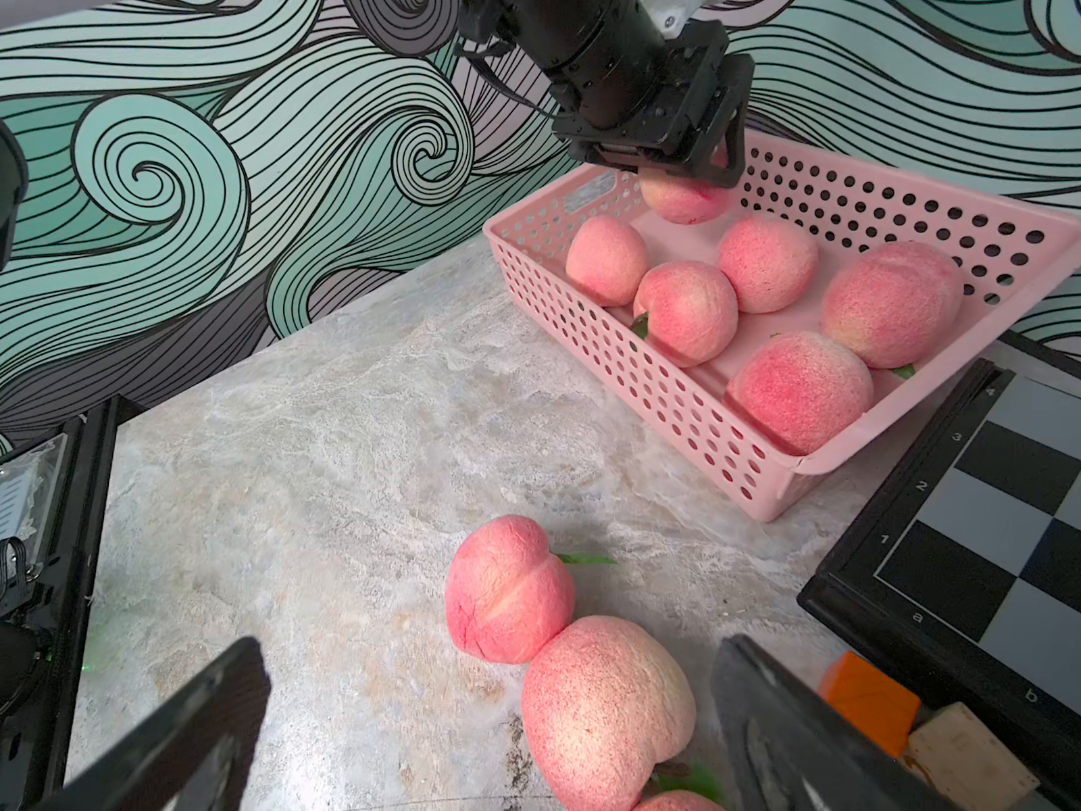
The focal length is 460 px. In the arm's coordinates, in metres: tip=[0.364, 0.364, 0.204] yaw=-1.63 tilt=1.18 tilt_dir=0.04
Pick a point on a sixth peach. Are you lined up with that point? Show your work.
Sixth peach: pixel (681, 199)
Spot straight below the gripper: (560, 744)
Gap right in the picture ≈ 0.124 m
Gap up in the picture ≈ 0.296 m
Picture right, in the arm's axes = (cos(yaw), sin(yaw)) = (cos(-1.63), sin(-1.63)) = (-0.059, -0.998)
Picture up, in the arm's axes = (-sin(yaw), cos(yaw)) = (0.998, -0.059)
Move = gap right · picture right + gap up · picture up = 0.124 · (-0.059, -0.998) + 0.296 · (0.998, -0.059) = (0.288, -0.141) m
Goal = tip + move = (0.364, 0.364) + (0.288, -0.141) = (0.652, 0.223) m
Distance to move = √(0.288² + (-0.141)²) = 0.321 m
Lined up (within 0.02 m)? 0.321 ≥ 0.02, so no
